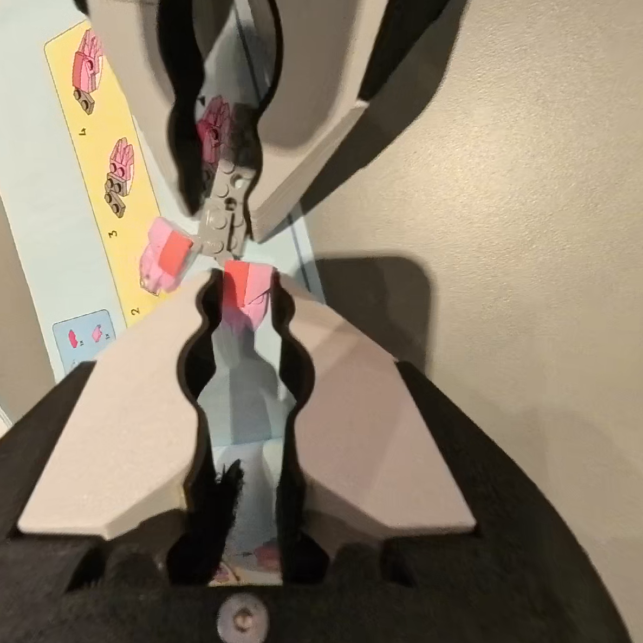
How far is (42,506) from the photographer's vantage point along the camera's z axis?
0.060 metres

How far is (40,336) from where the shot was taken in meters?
0.178

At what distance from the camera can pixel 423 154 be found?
144 mm

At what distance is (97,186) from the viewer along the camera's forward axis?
162mm

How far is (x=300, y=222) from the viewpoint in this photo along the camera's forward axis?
0.153m

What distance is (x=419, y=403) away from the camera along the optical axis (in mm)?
90

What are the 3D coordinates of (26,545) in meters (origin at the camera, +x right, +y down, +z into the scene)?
(-0.042, 0.032, 0.055)

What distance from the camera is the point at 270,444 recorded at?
0.168m

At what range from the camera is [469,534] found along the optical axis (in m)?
0.068

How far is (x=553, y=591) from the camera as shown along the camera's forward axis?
0.206 ft

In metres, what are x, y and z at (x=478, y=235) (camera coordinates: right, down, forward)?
(0.046, -0.027, 0.146)

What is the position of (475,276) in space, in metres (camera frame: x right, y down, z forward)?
(0.046, -0.014, 0.148)
